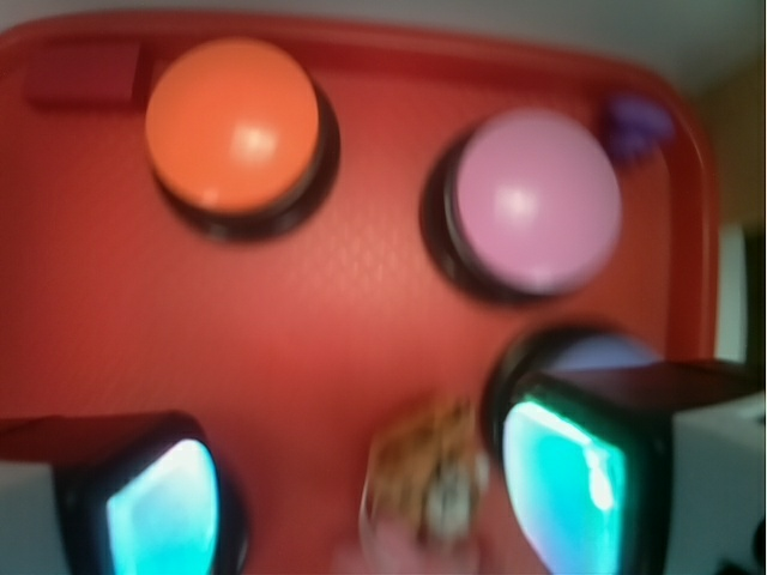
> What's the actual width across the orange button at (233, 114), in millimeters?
About 67 mm across.
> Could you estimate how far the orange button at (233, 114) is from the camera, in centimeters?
The camera is 15.0 cm from the orange button at (233, 114).
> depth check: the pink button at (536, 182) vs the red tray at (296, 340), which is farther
the red tray
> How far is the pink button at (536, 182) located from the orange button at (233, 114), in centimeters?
12.0 cm or so.
